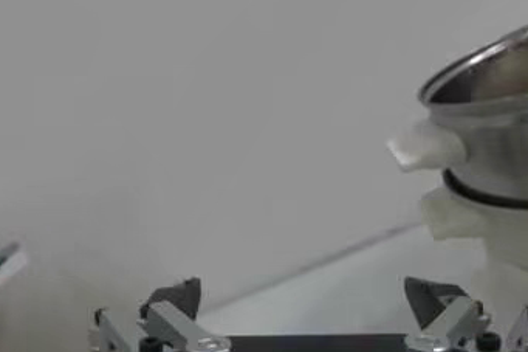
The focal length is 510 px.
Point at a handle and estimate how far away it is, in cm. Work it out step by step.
Pixel: (425, 148)
Edge pixels: (400, 165), (455, 133)
Span in the image = √((455 - 400)² + (165 - 133)²) = 64 px
True span ≈ 4.3 cm
Distance = focal length × true span / span in the image = 510 × 4.3 / 64 = 34.3 cm
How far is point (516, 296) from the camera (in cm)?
38.1
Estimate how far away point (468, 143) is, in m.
0.339
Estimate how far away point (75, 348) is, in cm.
77.4
